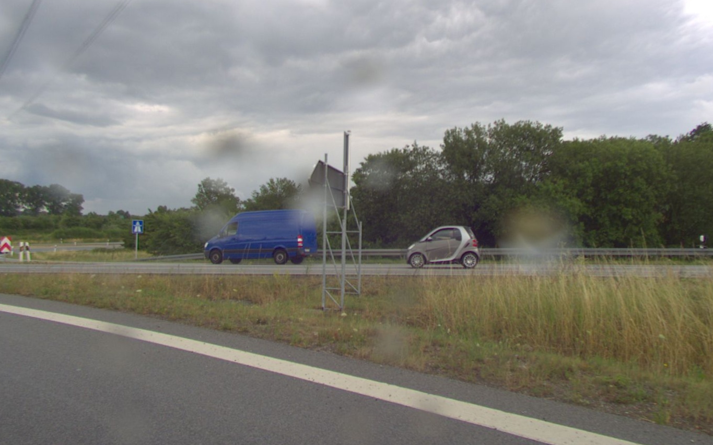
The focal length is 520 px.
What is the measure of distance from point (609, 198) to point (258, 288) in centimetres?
3118

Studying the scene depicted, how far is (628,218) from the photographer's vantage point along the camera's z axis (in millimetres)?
34415

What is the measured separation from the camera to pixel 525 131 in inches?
1453

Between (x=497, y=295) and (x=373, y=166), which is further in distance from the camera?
(x=373, y=166)

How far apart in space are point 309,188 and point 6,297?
564cm

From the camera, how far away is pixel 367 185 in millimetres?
38577

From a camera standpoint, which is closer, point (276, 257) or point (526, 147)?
point (276, 257)

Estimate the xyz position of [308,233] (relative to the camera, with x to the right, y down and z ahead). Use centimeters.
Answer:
(-224, 52, 2462)

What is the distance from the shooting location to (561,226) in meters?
34.8

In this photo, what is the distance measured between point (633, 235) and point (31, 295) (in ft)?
115

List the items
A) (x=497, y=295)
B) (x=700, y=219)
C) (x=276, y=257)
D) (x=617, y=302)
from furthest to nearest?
(x=700, y=219) → (x=276, y=257) → (x=497, y=295) → (x=617, y=302)

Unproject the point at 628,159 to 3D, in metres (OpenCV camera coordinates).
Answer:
(18.15, -4.09, 34.78)

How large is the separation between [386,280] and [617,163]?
29.5 meters

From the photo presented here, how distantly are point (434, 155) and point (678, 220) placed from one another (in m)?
16.9

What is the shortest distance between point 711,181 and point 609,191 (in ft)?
21.4

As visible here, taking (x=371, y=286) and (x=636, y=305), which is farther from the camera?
(x=371, y=286)

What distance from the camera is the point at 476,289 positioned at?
1041 cm

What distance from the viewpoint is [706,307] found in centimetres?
768

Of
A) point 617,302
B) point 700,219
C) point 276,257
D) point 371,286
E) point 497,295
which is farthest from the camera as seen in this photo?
point 700,219

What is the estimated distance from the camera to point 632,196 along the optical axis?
1367 inches

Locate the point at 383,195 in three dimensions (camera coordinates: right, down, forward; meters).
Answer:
(1.98, -1.94, 37.84)

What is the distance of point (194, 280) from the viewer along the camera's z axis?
12731 mm

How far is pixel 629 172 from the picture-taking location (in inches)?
1349
